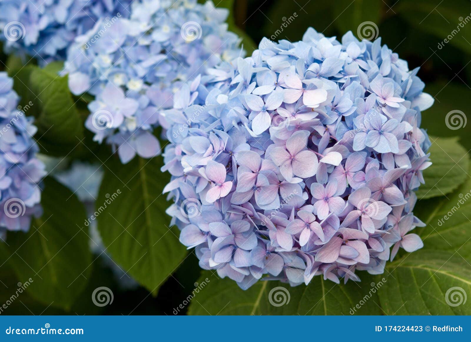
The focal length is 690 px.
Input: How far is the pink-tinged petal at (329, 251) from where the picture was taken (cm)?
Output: 41.9 cm
